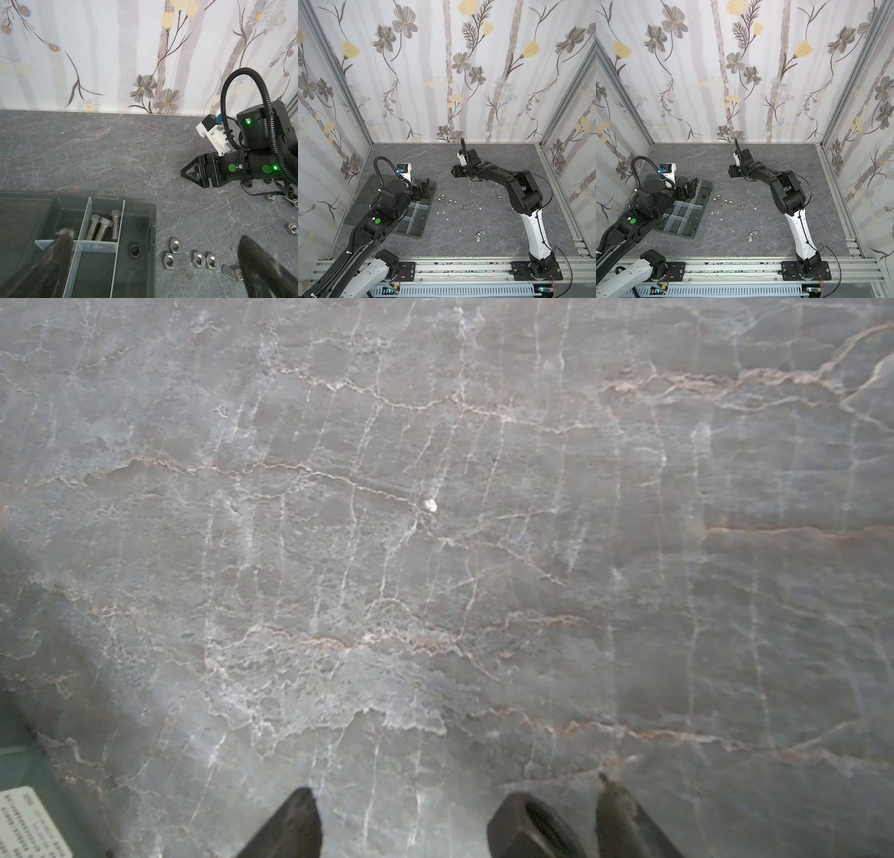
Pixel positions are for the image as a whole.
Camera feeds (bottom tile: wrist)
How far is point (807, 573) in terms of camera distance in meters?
0.102

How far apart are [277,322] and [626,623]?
17.1 cm

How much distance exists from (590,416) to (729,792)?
0.096 metres

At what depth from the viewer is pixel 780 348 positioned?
11.0 cm

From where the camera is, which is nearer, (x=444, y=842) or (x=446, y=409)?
(x=444, y=842)

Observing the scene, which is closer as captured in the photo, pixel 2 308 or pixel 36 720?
pixel 36 720

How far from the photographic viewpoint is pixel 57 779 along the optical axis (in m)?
0.176

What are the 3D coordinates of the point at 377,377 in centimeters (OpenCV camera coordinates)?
(-2.5, -6.8, 15.6)

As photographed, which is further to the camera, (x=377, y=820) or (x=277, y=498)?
(x=277, y=498)

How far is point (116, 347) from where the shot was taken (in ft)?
0.708

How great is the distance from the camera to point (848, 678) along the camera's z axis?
9.6 cm

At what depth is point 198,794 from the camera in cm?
15.5

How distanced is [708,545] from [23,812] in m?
0.233

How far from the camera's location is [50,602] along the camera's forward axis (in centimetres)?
20.2

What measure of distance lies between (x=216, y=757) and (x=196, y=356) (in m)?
0.157

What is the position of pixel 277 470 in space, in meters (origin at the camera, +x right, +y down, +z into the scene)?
(-0.063, -0.038, 0.165)

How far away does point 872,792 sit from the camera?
9.2 cm
